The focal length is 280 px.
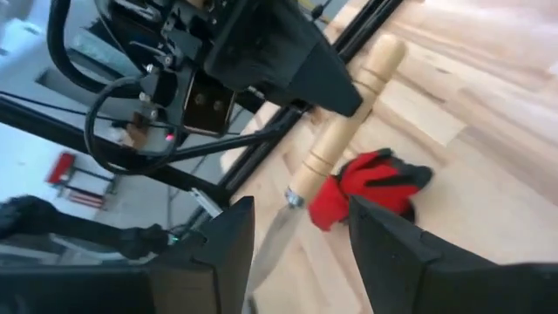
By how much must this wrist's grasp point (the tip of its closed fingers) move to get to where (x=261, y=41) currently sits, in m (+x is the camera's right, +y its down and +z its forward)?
(-0.019, -0.083, 0.044)

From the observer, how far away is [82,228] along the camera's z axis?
0.677 metres

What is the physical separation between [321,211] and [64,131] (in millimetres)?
499

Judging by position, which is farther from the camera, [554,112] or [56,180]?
[56,180]

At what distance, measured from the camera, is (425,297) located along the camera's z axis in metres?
0.061

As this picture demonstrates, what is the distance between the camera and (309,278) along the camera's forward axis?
47.3cm

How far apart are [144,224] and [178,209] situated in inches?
37.37

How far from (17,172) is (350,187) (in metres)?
6.328

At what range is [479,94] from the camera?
1.272 ft

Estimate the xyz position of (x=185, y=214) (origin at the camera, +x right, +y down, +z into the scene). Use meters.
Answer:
(-0.941, 0.564, 2.907)

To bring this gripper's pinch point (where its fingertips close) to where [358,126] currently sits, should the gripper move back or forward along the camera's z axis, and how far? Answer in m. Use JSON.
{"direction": "forward", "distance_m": 0.035}

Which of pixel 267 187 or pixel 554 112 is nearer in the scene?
pixel 554 112

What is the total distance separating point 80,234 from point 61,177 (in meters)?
5.584

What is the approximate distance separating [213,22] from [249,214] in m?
0.109

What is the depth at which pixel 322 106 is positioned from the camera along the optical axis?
0.142 m

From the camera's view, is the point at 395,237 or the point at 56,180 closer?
the point at 395,237

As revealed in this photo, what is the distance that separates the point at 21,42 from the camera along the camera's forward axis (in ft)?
15.790

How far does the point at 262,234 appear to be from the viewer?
60.5cm

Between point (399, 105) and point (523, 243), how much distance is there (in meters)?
0.263

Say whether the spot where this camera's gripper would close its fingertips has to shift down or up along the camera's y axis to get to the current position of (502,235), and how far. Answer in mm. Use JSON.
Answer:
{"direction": "down", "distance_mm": 65}

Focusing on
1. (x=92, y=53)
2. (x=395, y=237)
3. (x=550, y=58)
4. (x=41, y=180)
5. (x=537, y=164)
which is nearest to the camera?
(x=395, y=237)

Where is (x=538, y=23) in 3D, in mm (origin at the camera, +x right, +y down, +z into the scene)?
(344, -178, 369)

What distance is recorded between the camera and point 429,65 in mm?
466

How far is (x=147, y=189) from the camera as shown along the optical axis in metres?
4.133

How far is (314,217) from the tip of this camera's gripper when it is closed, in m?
0.342

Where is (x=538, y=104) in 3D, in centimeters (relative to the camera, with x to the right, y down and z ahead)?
(31.2, -6.6, 33.3)

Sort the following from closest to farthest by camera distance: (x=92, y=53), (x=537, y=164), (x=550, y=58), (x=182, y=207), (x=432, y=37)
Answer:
(x=537, y=164), (x=550, y=58), (x=432, y=37), (x=182, y=207), (x=92, y=53)
